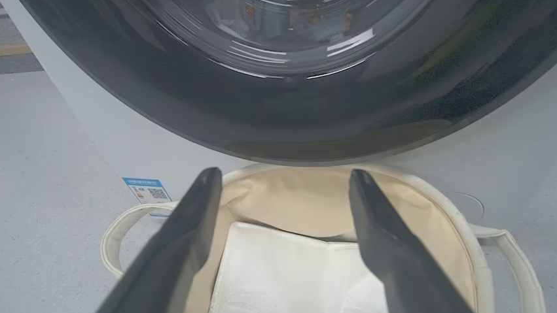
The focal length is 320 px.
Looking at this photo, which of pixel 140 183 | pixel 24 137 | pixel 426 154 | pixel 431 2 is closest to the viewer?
pixel 431 2

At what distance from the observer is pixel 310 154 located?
33.0cm

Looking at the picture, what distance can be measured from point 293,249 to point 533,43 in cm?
35.1

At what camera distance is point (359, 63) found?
0.947 ft

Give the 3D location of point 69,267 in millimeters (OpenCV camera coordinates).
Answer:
(-380, 203, 606)

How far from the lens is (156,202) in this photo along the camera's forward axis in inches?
22.24

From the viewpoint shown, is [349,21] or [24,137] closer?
[349,21]

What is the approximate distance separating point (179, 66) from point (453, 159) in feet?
1.04

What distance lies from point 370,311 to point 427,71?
28.5 cm

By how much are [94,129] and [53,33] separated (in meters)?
0.19

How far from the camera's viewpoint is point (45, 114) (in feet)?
3.30

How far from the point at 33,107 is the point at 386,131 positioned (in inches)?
45.97

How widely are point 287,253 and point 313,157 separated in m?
0.17

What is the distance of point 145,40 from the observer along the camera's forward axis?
11.87 inches

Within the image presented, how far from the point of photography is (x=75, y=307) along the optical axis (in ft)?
1.79

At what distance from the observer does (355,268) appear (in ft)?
1.38

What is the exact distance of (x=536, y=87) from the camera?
27.8 cm

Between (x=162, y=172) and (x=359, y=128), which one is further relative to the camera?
(x=162, y=172)

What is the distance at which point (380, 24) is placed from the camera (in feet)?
0.94

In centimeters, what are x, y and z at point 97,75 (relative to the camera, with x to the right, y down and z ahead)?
(-17.9, -8.1, 32.4)

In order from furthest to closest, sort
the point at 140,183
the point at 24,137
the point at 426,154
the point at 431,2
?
the point at 24,137 > the point at 140,183 > the point at 426,154 > the point at 431,2

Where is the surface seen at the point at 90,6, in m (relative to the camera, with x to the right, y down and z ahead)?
(-0.166, -0.133, 0.283)

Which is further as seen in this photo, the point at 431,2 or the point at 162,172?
the point at 162,172
